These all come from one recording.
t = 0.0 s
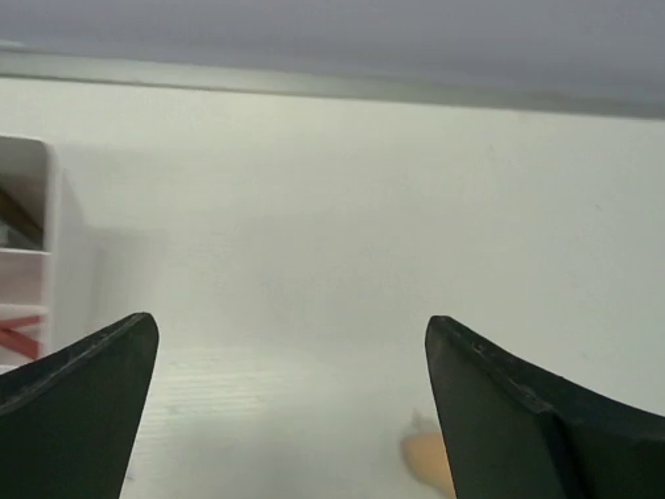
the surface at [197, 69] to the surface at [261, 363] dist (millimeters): 241
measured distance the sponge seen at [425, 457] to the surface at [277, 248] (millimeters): 171
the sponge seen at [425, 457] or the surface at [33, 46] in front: sponge seen at [425, 457]
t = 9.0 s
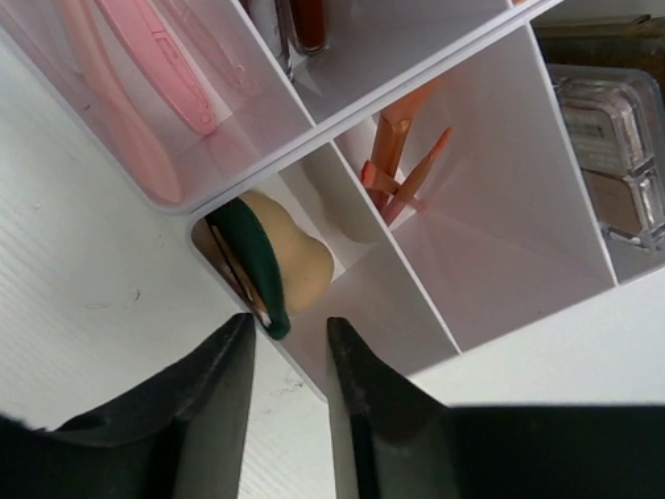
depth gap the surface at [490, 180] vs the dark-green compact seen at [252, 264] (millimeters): 35
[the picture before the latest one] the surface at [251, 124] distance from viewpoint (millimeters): 402
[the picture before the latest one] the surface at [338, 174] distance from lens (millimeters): 403
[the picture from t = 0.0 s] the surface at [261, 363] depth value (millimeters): 343
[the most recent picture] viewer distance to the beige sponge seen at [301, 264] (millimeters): 207
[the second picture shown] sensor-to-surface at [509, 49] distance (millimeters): 138
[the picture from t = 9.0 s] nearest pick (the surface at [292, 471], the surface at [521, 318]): surface at [521, 318]
